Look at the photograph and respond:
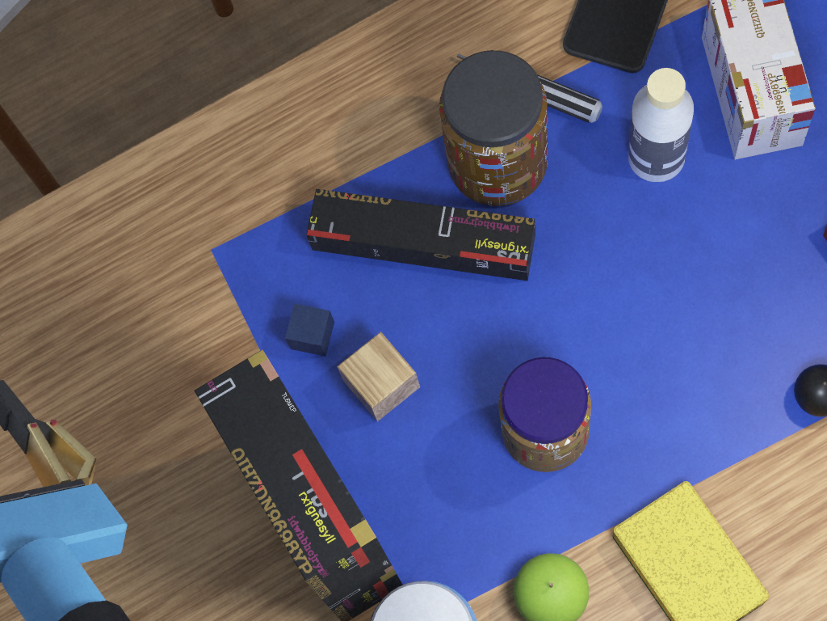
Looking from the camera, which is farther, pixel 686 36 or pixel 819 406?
pixel 686 36

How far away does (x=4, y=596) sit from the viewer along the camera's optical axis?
1.40m

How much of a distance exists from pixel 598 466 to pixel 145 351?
0.40 metres

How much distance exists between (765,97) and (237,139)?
463 millimetres

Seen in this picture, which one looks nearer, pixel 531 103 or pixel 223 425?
pixel 223 425

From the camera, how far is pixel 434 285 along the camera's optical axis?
57.31 inches

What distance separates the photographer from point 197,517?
4.625ft

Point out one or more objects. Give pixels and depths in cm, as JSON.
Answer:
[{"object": "box", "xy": [421, 234], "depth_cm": 142.9}, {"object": "bottle", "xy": [661, 126], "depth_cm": 136.8}]

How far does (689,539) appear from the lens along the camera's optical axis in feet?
4.40

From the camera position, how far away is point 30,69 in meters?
2.56

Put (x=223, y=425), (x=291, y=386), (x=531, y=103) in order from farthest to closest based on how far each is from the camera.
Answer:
(x=291, y=386)
(x=531, y=103)
(x=223, y=425)

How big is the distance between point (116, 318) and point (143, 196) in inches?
4.51

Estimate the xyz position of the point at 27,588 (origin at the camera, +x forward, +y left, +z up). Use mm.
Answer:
(1028, 234, -168)

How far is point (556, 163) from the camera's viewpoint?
1.48 m

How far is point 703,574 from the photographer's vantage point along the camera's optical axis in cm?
133.2

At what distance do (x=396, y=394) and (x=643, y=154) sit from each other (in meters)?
0.29

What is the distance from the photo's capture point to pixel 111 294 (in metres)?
1.48

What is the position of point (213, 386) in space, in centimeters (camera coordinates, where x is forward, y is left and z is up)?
(121.2, 14.3, -5.5)
